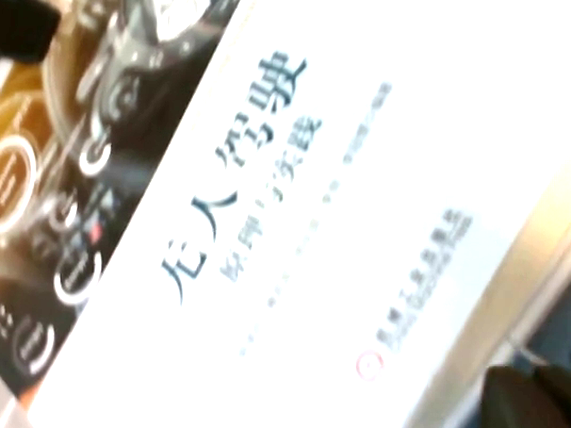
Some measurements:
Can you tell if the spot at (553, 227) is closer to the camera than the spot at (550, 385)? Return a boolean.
False

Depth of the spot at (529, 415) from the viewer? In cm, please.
9.5

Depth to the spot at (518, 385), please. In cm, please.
10.6

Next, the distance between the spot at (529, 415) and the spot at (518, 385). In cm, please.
1.1

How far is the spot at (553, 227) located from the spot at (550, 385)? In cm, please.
3.8

